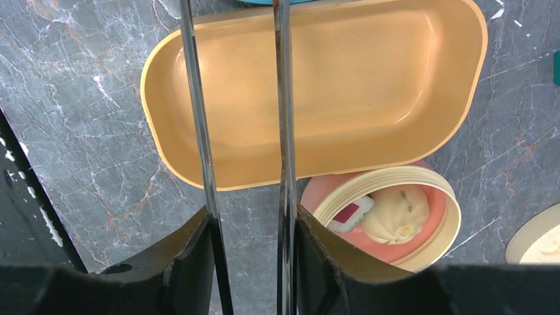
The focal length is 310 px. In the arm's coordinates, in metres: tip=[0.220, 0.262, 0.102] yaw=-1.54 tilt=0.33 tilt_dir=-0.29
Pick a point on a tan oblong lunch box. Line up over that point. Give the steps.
Tan oblong lunch box: pixel (388, 54)
Spot straight below the gripper: (240, 129)
Error right in the picture ≈ 0.099 m
Error up in the picture ≈ 0.050 m
Picture right, in the arm's axes = (cos(yaw), sin(yaw)) = (cos(-1.54), sin(-1.54)) = (0.031, -1.000)
Picture up, in the arm's axes = (-sin(yaw), cos(yaw)) = (1.000, 0.031)
Move = error right × picture right + error up × picture up = 0.099 × (0.031, -1.000) + 0.050 × (1.000, 0.031) = (0.053, -0.097) m
Goal = tip + move = (0.220, 0.262) + (0.053, -0.097) = (0.273, 0.165) m
Length of the move = √(0.053² + (-0.097)²) = 0.111 m
Lined up before the move (within 0.02 m)? 0.111 ≥ 0.02, so no
